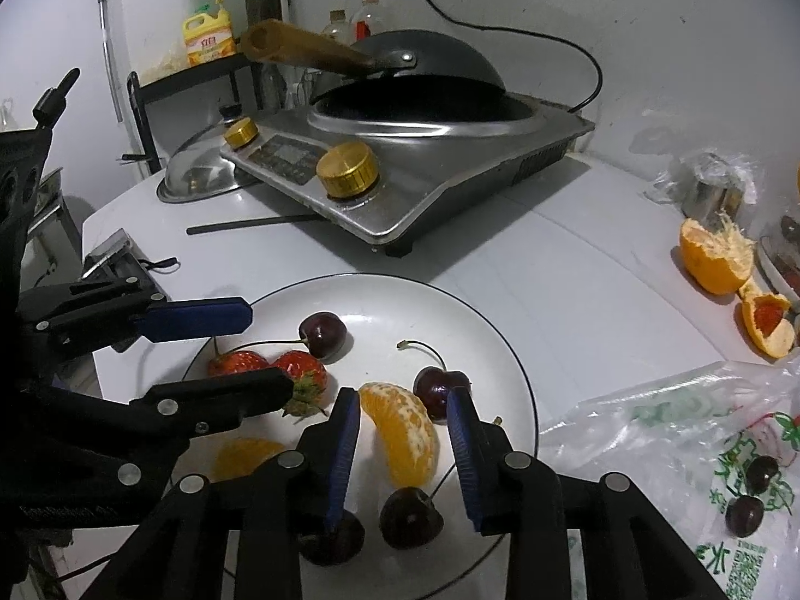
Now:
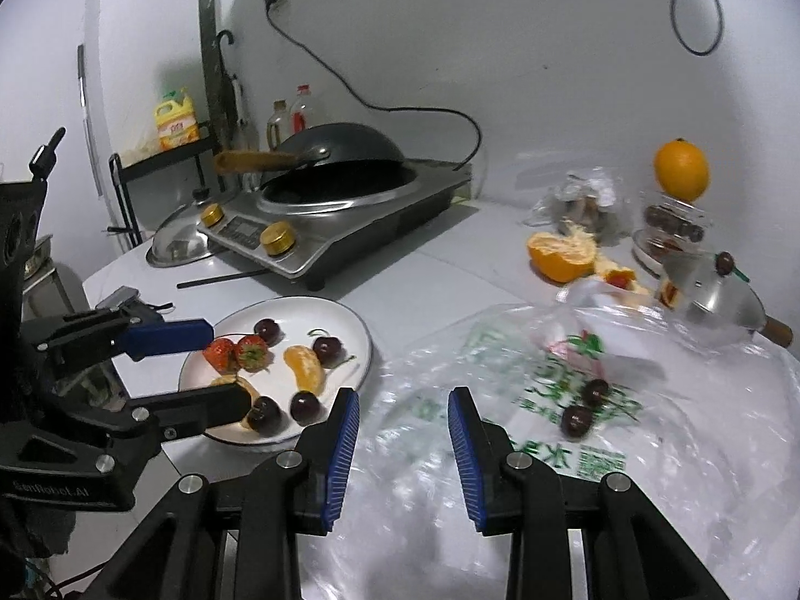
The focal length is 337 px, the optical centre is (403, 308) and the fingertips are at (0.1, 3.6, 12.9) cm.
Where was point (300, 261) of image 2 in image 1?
[386, 214]
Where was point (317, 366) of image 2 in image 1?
[430, 435]
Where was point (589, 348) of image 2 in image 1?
[795, 435]
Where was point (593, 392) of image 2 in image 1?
[763, 474]
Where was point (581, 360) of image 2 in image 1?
[772, 441]
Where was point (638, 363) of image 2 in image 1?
out of view
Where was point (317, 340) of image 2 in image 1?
[424, 376]
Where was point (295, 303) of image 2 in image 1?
[375, 288]
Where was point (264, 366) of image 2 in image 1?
[320, 408]
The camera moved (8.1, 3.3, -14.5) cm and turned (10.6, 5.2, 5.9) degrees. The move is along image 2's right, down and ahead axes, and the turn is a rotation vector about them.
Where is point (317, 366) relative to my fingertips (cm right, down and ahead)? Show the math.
Match in image 1: (430, 435)
Lens distortion: small
With the camera's turn undone = (430, 435) rotated by (-10.6, -5.2, -5.9) degrees = (418, 509)
Disparity in y = 509 - 366 = 143 px
Pixels from centre = 509 - 308 = 201 px
Depth = (focal length · move down - pixels from centre · move ahead) / disparity = (337 · 3.3 - 201 · (-14.5)) / 143 = (1112.1 - (-2914.5)) / 143 = 4026.6 / 143 = 28.2 cm
Right of the camera ≈ -7.5 cm
Down from the camera ≈ 5.0 cm
Offset = (right, down, depth) - fingertips = (-7.5, 5.0, 28.2) - (0.1, 3.6, 12.9) = (-7.6, 1.4, 15.3) cm
Would the fingertips close on that exact spot? no
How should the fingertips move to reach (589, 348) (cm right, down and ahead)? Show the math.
Match in image 1: (795, 435)
Lens distortion: too large to triangulate
Depth by eye ≈ 22.6 cm
Right of the camera ≈ 14.0 cm
Down from the camera ≈ 3.0 cm
Offset = (right, down, depth) - fingertips = (14.0, 3.0, 22.6) - (0.1, 3.6, 12.9) = (13.9, -0.6, 9.7) cm
Would the fingertips close on that exact spot? no
